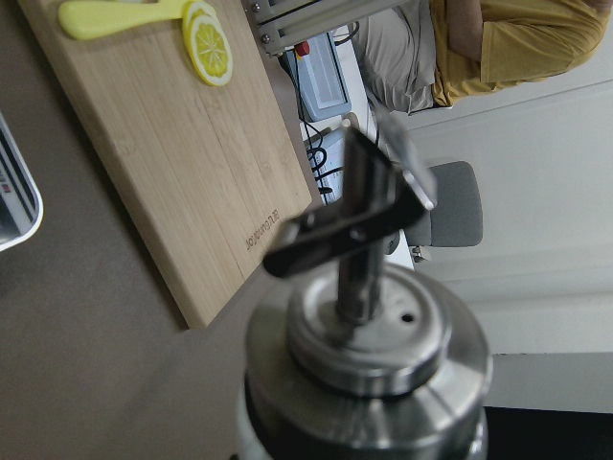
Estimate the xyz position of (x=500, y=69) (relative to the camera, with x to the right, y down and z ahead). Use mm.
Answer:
(543, -448, 1246)

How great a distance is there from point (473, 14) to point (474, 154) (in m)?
1.201

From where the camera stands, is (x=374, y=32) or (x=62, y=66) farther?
(x=374, y=32)

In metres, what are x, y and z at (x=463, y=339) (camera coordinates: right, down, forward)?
(0.062, 0.044, 0.177)

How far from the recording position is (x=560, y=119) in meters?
2.094

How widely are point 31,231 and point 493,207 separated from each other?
2472 mm

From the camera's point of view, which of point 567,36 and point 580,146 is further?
point 580,146

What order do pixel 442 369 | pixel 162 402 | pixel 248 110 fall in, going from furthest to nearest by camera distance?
pixel 248 110 → pixel 162 402 → pixel 442 369

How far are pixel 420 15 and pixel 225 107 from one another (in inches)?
44.51

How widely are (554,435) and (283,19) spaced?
0.689 m

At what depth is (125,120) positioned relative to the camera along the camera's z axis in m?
0.292

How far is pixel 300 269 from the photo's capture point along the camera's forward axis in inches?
6.04

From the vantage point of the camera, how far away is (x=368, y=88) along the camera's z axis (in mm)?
1365

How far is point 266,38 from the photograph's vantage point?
0.490 m

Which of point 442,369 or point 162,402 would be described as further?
point 162,402

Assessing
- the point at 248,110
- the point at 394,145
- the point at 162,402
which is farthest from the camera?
the point at 248,110

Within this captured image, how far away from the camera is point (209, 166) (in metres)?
0.362

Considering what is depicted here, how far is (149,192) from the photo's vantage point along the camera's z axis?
302 millimetres

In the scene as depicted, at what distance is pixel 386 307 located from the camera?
0.174 m

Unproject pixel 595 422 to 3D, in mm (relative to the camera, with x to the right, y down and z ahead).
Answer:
(403, 271, 617)

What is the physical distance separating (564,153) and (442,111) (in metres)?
0.622

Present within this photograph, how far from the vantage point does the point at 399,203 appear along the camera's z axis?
0.139 meters

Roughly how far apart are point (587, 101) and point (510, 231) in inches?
29.36
